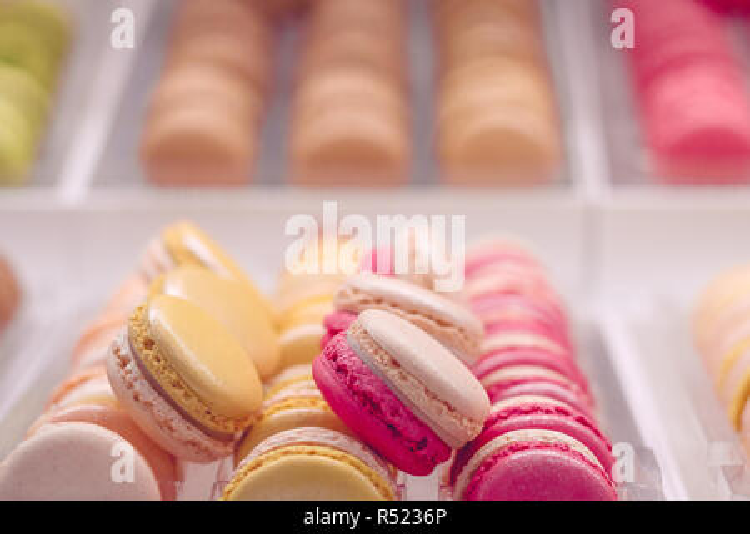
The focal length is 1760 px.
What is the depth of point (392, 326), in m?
0.49
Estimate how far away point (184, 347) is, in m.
0.49
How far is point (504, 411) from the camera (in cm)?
51.2
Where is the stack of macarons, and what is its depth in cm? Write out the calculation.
Pixel: (527, 391)
Edges: (504, 241), (547, 498)
Size in the image = √((547 - 504)² + (498 - 241)²) = 261 px
Actual size ≈ 7.8 cm
Depth = focal length × actual size / size in the image = 1760 × 7.8 / 261 = 52.6 cm
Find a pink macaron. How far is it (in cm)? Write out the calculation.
Pixel: (400, 391)
Edges: (332, 339), (467, 441)
Size in the image = √((467 - 332)² + (441 - 339)²) = 169 px
Actual size ≈ 4.7 cm
Depth = focal length × actual size / size in the image = 1760 × 4.7 / 169 = 48.9 cm
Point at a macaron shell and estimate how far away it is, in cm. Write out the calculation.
Pixel: (305, 481)
Edges: (239, 484), (369, 481)
Size in the image = √((369 - 239)² + (484 - 481)²) = 130 px
Actual size ≈ 3.5 cm
Depth = focal length × actual size / size in the image = 1760 × 3.5 / 130 = 47.4 cm
